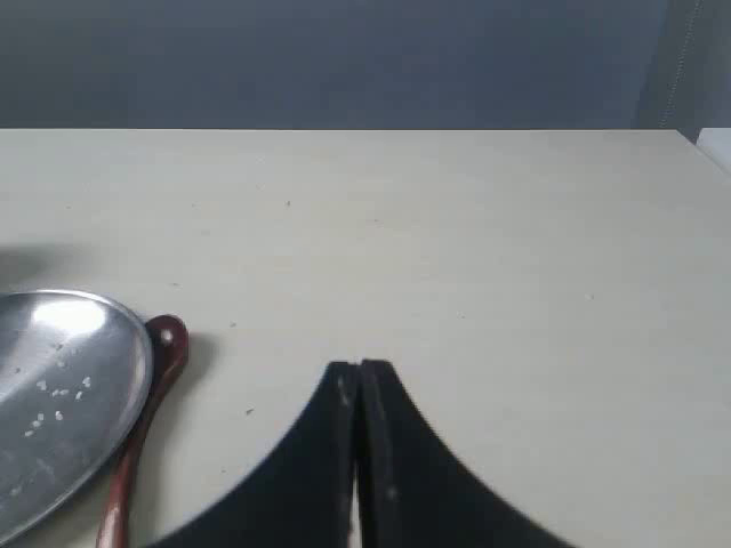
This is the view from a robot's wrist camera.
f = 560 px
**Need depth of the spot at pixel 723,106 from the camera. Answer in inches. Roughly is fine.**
roughly 29 inches

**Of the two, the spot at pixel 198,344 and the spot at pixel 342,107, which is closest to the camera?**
the spot at pixel 198,344

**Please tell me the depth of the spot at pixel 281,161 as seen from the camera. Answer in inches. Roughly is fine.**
roughly 23 inches

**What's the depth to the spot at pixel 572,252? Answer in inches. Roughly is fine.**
roughly 18 inches

